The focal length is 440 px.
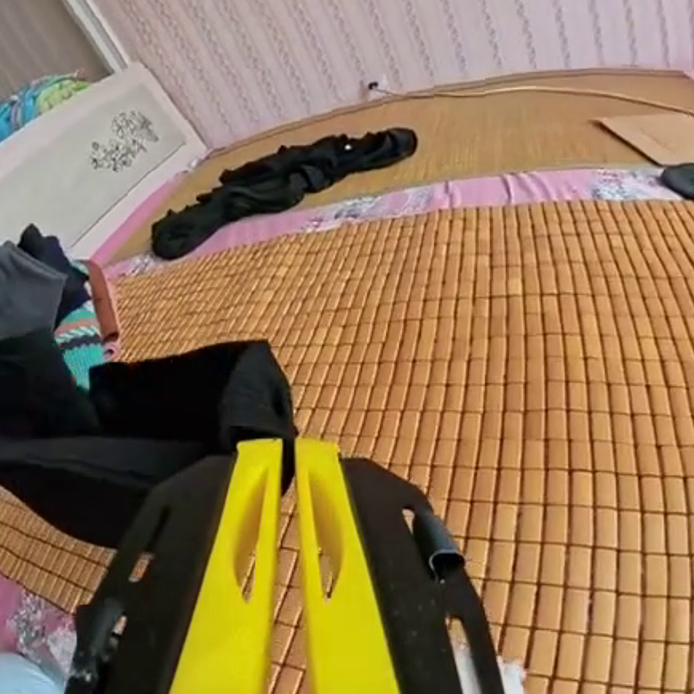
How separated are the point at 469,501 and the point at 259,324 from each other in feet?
1.581

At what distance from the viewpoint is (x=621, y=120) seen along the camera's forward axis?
956 millimetres

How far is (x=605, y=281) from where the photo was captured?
599 mm

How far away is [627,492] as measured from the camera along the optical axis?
37.9 centimetres

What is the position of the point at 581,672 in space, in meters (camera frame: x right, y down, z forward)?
(0.204, 0.249, 0.277)

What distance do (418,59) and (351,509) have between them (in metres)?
1.836

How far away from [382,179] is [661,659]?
103.7 centimetres

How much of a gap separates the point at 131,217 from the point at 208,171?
338 mm

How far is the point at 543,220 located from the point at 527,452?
46.3 centimetres

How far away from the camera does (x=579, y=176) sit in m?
0.821

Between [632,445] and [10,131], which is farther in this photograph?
[10,131]

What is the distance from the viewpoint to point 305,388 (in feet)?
2.034

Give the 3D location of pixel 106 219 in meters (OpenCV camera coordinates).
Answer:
(-0.816, -0.477, 1.407)

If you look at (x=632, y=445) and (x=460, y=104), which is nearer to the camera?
(x=632, y=445)

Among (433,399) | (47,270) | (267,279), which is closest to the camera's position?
(433,399)

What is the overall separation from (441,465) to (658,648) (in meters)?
0.281

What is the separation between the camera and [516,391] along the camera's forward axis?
50.8 centimetres

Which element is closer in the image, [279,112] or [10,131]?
[10,131]

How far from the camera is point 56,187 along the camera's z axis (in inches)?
49.42

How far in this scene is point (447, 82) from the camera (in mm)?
1558

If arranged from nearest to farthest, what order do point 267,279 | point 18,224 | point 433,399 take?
point 433,399
point 267,279
point 18,224

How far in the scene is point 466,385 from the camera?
1.769 feet

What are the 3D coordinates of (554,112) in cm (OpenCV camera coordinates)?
(56.6, -64.6, 109.3)
